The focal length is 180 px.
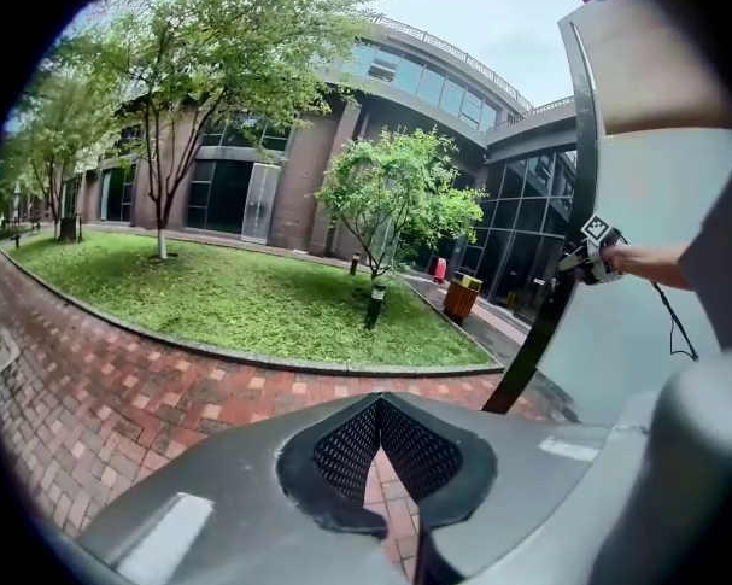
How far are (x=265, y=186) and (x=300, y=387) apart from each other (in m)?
6.129

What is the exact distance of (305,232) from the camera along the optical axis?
18.187 feet

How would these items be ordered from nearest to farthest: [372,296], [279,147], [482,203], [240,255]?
[372,296] → [240,255] → [279,147] → [482,203]

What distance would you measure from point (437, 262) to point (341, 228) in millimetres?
3958

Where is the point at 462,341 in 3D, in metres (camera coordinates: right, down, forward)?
(1.320, 0.680, 2.248)

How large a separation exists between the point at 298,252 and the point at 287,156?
10.180ft

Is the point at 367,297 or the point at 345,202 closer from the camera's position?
the point at 345,202

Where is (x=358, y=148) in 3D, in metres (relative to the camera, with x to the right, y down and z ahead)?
(-0.120, -2.060, 2.212)

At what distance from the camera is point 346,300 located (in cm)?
267.4

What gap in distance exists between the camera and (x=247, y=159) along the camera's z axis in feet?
14.572

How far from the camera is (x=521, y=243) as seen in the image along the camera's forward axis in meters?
4.167

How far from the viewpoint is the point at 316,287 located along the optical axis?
2.912m

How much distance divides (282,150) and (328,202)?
4.392m

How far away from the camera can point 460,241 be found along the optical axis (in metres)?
6.570

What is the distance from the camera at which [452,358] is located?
71.12 inches

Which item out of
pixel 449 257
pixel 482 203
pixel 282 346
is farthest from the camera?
pixel 449 257

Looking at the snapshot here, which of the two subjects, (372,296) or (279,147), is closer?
(372,296)

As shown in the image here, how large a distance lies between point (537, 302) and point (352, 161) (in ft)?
17.193

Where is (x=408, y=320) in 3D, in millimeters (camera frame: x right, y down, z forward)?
(610, 403, 2556)

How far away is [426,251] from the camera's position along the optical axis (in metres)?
6.787

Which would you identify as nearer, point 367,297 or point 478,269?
point 367,297

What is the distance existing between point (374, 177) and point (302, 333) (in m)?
2.140

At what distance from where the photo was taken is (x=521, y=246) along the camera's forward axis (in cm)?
415.6
